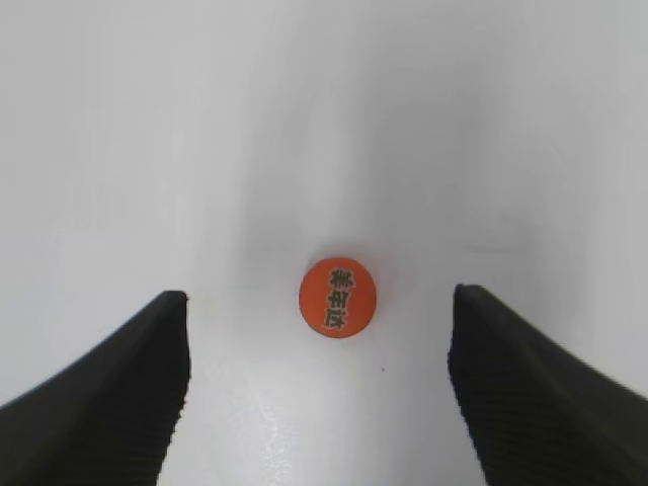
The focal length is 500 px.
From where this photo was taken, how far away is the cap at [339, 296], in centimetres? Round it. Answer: 17 cm
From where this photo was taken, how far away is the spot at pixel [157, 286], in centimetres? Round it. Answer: 18 cm
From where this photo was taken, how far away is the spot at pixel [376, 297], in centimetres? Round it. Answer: 17 cm
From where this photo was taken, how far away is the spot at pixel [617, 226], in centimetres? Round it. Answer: 18 cm
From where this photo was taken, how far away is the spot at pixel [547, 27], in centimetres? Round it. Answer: 18 cm
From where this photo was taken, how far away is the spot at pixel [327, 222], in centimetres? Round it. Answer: 18 cm
